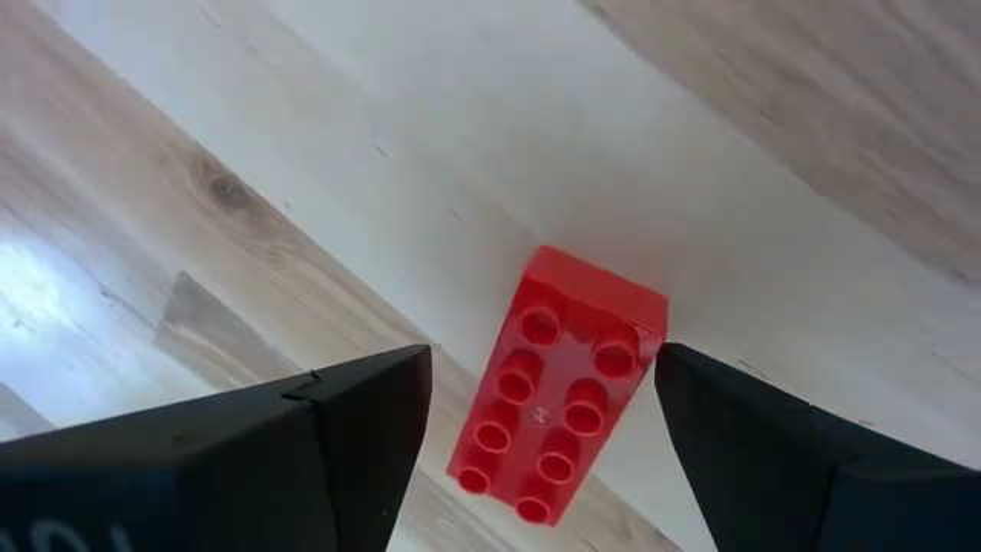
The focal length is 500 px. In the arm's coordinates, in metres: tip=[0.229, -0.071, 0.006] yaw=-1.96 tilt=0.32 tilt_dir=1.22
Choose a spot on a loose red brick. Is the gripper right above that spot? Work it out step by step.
Loose red brick: pixel (560, 390)
Going straight down, the gripper lands at: (541, 367)
Gap right in the picture ≈ 0.006 m
Gap up in the picture ≈ -0.003 m
Picture right, in the arm's axes = (cos(yaw), sin(yaw)) = (cos(-1.96), sin(-1.96)) = (-0.379, -0.925)
Picture up, in the arm's axes = (-sin(yaw), cos(yaw)) = (0.925, -0.379)
Move = gap right * picture right + gap up * picture up = 0.006 * (-0.379, -0.925) + (-0.003) * (0.925, -0.379) = (-0.005, -0.004) m
Target = tip + move = (0.229, -0.071) + (-0.005, -0.004) = (0.224, -0.075) m
Length of the move = sqrt((-0.005)^2 + (-0.004)^2) = 0.006 m
Lined up (within 0.02 m)? 0.006 < 0.02, so yes
